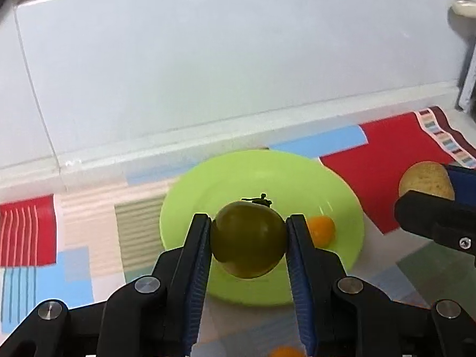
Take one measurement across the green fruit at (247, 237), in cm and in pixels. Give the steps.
Actual size ≈ 2.8 cm
Endpoints: (238, 200), (258, 276)
Size in pixels = √((258 − 238)² + (276 − 200)²) = 79 px
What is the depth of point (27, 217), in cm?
32.8
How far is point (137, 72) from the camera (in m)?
0.340
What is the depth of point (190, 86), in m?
0.376
